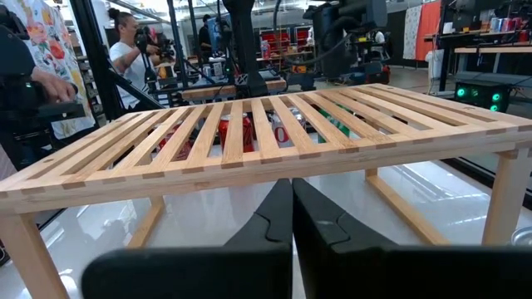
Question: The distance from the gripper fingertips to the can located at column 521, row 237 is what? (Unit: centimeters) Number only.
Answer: 35.8

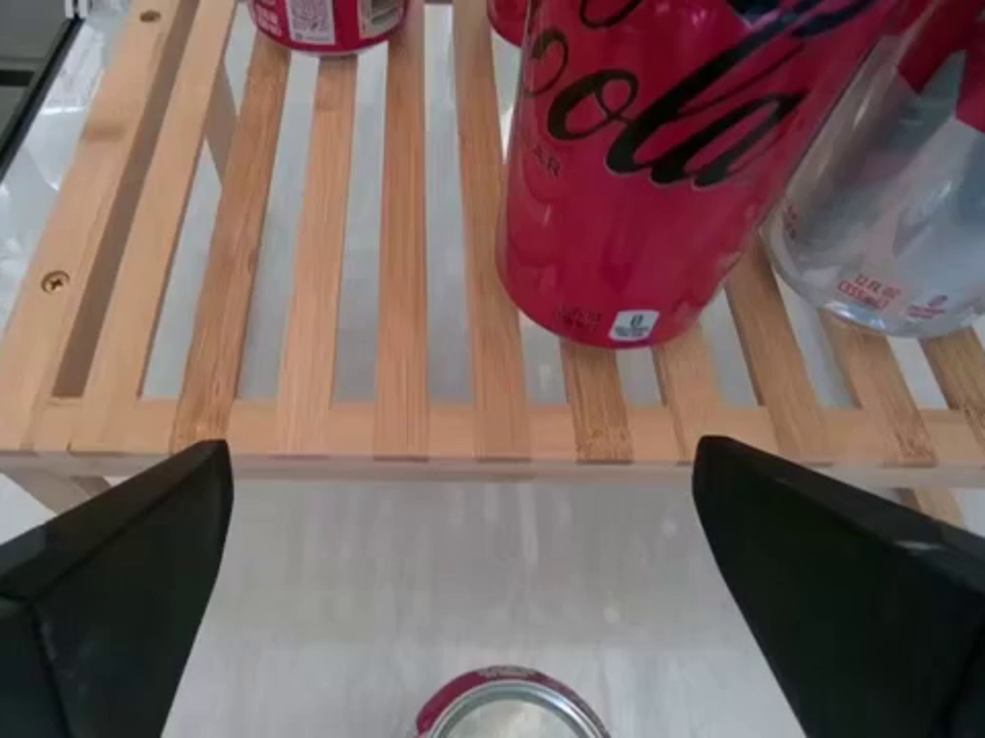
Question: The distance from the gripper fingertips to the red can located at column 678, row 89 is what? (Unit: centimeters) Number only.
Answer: 7.7

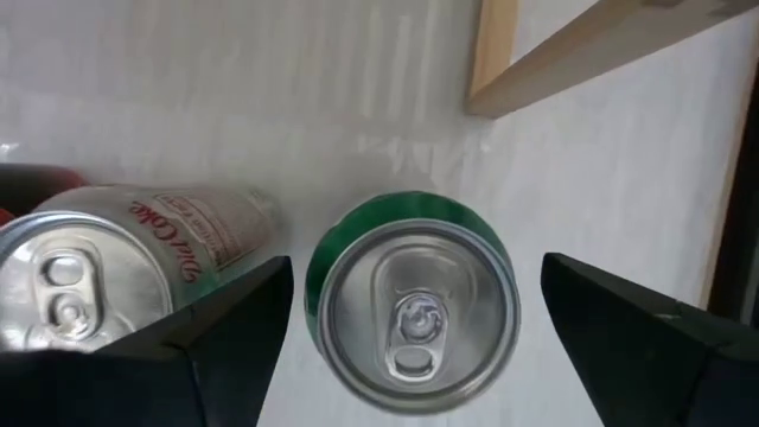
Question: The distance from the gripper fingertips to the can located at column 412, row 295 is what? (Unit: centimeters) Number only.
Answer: 1.5

